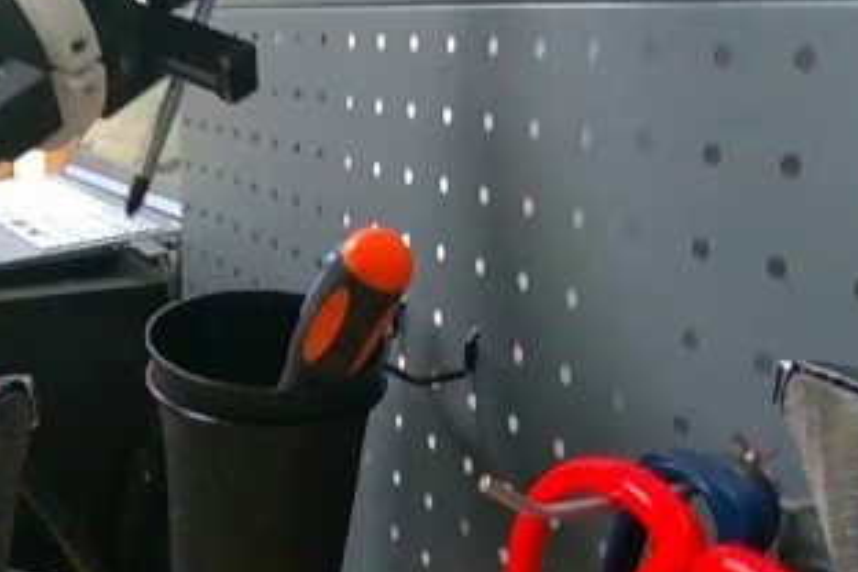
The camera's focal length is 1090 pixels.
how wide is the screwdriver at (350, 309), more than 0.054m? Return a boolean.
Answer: False
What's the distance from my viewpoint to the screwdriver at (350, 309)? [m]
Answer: 0.319m.
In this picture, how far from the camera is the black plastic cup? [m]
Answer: 0.340m.
